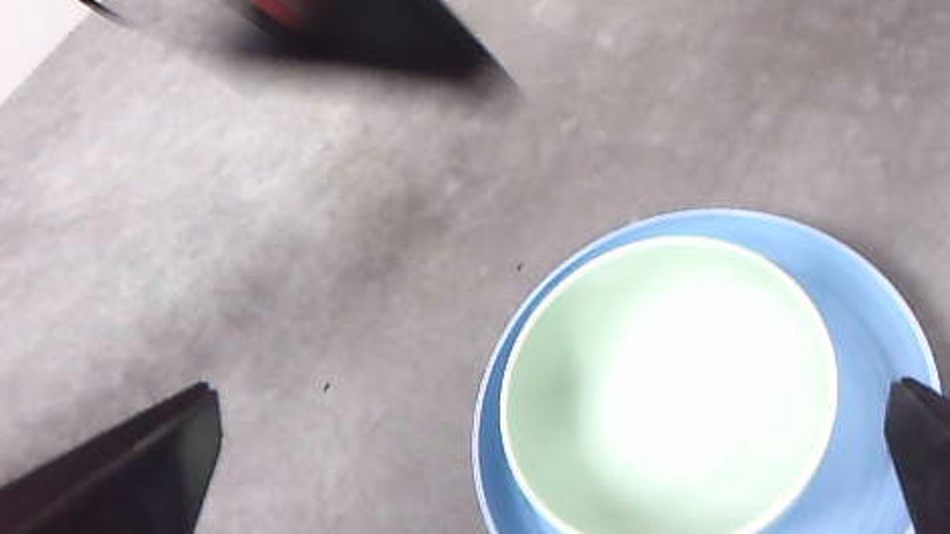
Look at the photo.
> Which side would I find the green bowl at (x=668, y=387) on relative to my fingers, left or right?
Right.
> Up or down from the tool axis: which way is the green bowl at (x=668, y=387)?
Down.
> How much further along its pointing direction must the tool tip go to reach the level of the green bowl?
Approximately 25.5 cm.
